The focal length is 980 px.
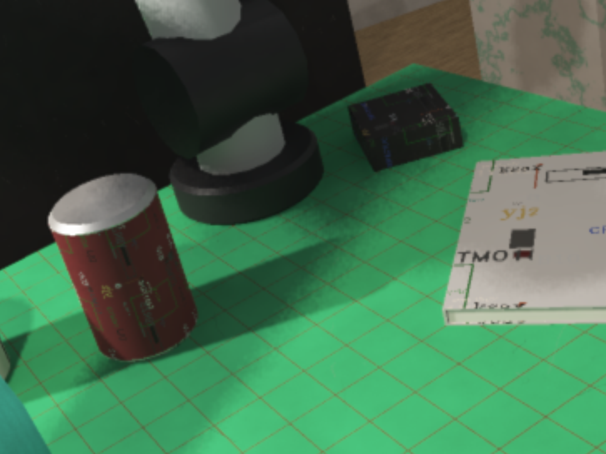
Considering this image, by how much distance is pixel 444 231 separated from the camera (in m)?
0.71

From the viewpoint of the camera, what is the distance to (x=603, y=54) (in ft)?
7.03

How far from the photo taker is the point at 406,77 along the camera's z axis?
38.31 inches

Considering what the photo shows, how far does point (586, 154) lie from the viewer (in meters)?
0.74

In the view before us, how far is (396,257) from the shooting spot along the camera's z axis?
69.8cm

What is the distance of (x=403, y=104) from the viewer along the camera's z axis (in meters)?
0.85

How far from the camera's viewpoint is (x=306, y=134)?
826 millimetres

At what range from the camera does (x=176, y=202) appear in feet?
2.79

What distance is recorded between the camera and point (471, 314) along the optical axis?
0.61m

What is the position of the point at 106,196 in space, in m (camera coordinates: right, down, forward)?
(-0.129, -0.020, 0.632)
